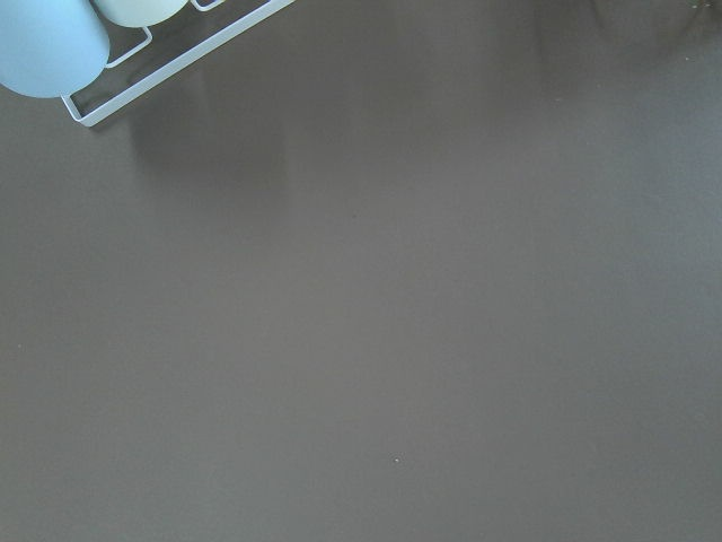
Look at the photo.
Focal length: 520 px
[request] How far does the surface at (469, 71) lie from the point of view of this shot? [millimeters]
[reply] That's 403 millimeters.
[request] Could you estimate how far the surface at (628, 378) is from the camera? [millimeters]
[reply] Close to 384 millimeters.
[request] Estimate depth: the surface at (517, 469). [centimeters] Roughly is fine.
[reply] 39 centimeters, roughly.
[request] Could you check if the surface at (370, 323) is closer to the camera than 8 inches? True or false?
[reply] False.
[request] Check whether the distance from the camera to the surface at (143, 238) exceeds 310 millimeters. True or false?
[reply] True.
